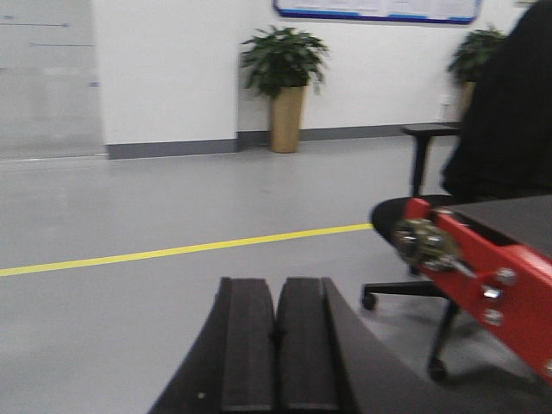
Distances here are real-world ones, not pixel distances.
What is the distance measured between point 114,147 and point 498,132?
2.58 m

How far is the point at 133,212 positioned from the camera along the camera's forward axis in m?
2.28

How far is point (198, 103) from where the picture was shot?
3.22 m

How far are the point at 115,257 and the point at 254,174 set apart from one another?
4.176 ft

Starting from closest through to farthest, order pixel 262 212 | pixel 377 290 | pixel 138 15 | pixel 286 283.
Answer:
1. pixel 286 283
2. pixel 377 290
3. pixel 262 212
4. pixel 138 15

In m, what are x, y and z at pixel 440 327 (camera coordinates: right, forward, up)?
(0.538, 1.407, -0.438)

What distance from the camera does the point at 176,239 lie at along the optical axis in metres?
2.03

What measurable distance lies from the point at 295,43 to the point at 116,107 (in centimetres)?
136.2

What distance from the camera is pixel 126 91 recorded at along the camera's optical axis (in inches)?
119.28

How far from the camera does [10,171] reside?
2.80 metres

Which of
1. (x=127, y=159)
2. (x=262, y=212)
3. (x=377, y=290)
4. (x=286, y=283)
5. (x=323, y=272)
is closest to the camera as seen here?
(x=286, y=283)

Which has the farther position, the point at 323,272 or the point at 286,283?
the point at 323,272

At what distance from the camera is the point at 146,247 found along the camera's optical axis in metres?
1.95

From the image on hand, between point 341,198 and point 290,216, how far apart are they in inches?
16.56

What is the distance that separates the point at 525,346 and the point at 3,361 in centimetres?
138.9

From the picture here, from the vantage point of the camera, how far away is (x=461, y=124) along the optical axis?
5.023ft

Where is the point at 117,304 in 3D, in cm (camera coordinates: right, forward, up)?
(-57.6, 155.7, -40.4)

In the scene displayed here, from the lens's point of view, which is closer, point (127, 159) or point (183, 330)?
point (183, 330)

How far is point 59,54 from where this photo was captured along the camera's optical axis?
284.7 centimetres

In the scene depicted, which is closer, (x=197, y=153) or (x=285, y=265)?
(x=285, y=265)

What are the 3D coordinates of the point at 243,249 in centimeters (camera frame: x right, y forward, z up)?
(-15.1, 196.6, -25.9)

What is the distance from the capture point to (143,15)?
9.457ft

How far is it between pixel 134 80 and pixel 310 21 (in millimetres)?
1492
